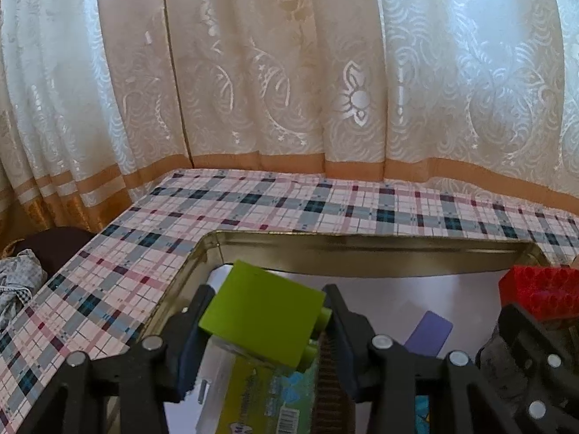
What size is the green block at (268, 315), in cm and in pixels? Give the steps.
Real size ≈ 3.7 cm
Endpoints: (215, 295), (312, 332)
Size in the image = √((312 - 215)² + (332 - 295)²) = 104 px
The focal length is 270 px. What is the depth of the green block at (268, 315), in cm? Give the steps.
Distance = focal length × real size / size in the image = 270 × 3.7 / 104 = 9.6 cm
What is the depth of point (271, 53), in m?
0.295
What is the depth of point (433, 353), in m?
0.106
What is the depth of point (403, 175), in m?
0.326
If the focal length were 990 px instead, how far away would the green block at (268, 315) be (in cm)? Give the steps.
Distance = focal length × real size / size in the image = 990 × 3.7 / 104 = 35.2 cm
